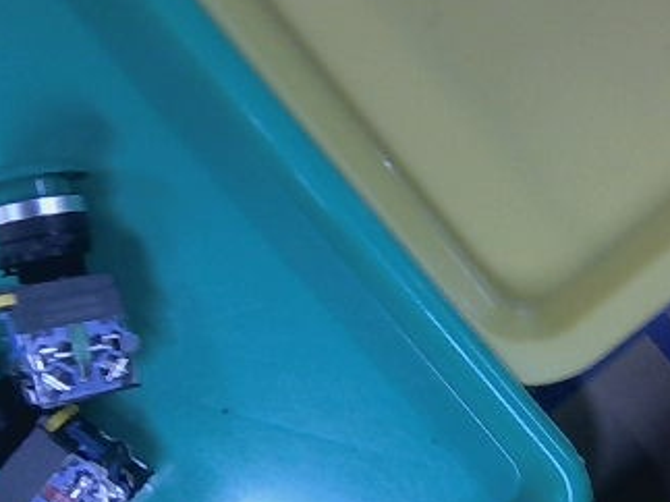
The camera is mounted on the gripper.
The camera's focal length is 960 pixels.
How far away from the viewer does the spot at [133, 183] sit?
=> 35cm
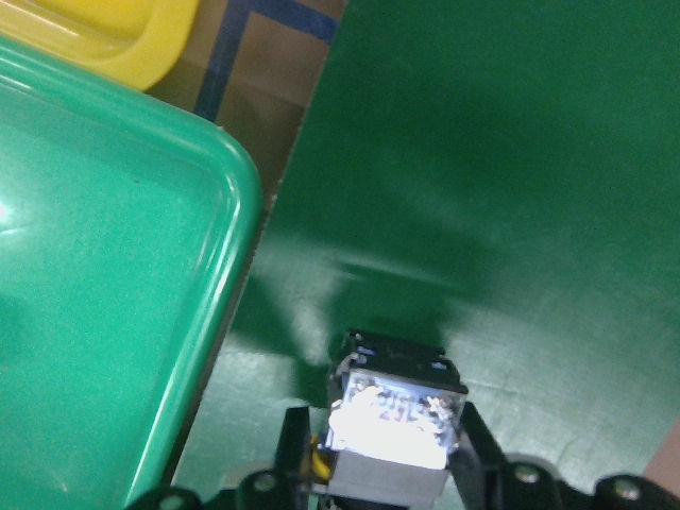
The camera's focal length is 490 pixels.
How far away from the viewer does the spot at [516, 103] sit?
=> 14cm
